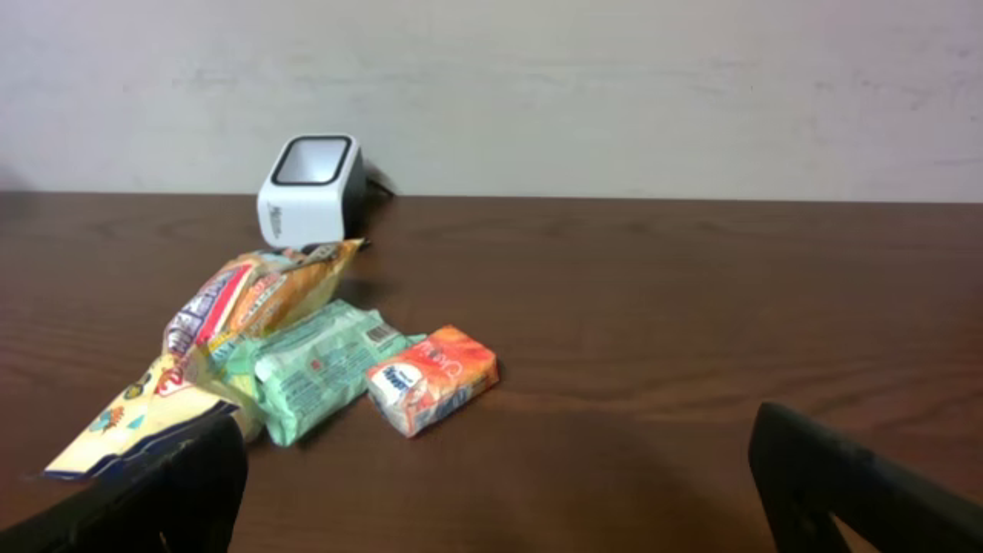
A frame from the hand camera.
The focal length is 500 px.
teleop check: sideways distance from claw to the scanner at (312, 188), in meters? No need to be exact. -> left: 0.17
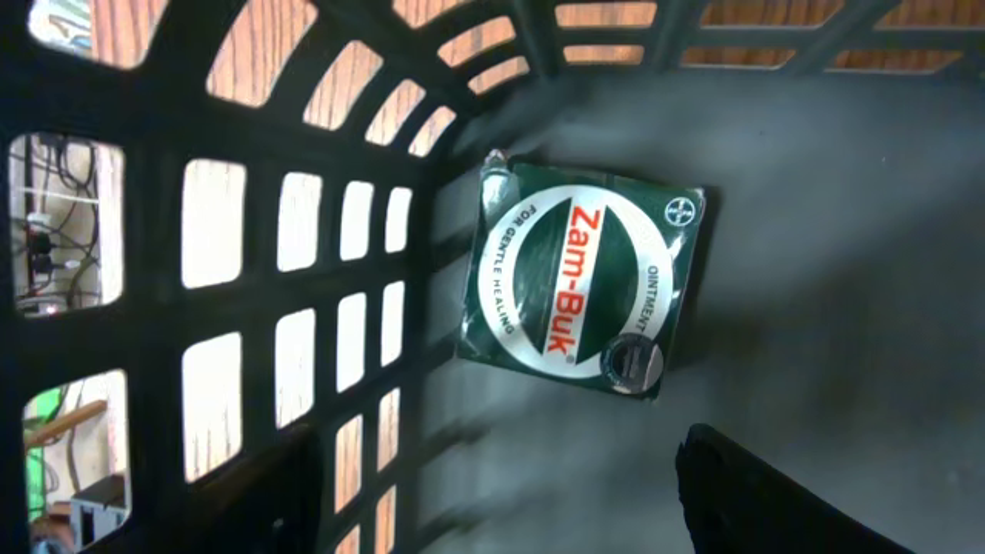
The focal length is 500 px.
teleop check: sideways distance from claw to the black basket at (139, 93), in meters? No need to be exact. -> left: 0.05
